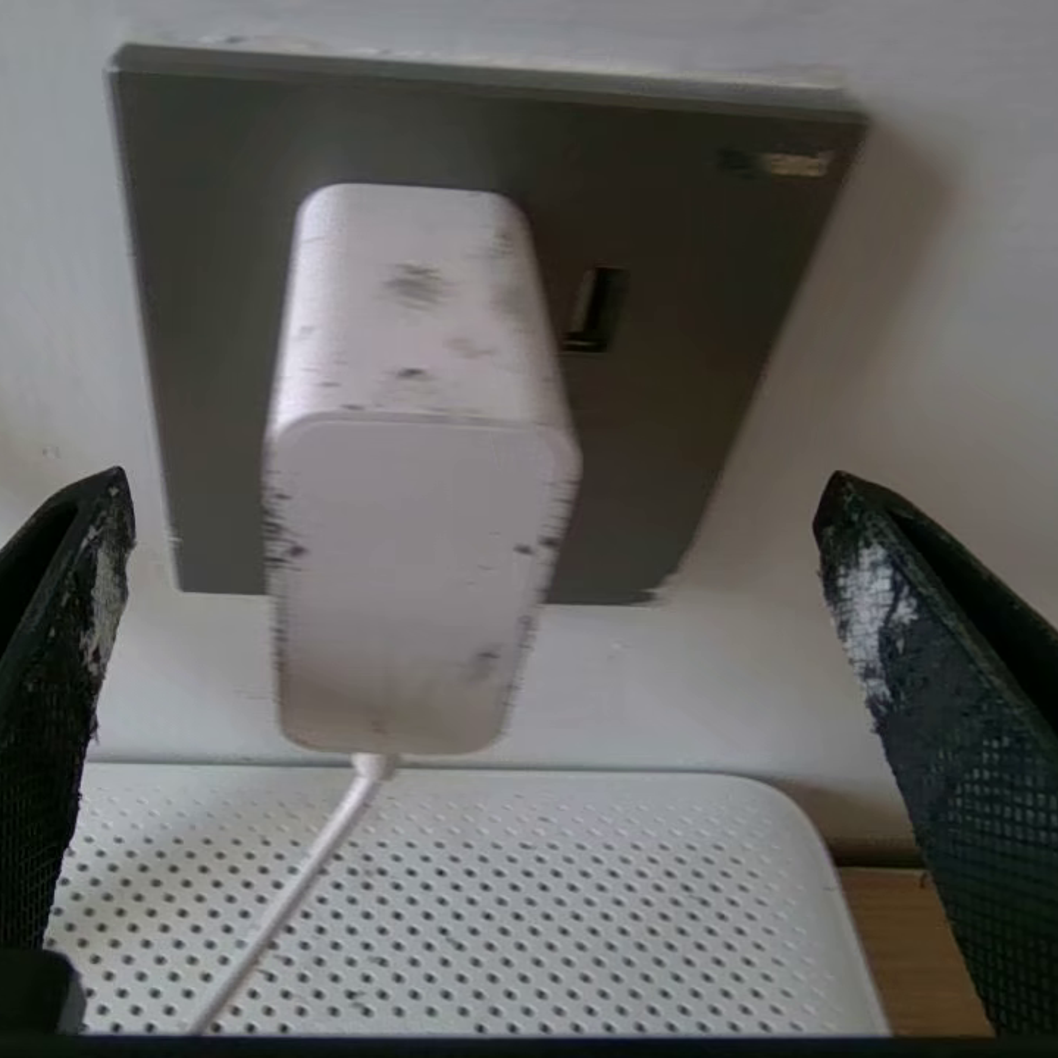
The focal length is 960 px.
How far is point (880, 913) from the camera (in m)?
0.252
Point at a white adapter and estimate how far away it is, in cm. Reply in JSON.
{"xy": [418, 435], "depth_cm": 8.9}
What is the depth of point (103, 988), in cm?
18.6
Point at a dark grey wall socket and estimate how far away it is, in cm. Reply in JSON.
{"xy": [672, 178], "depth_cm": 11.5}
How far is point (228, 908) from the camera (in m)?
0.196
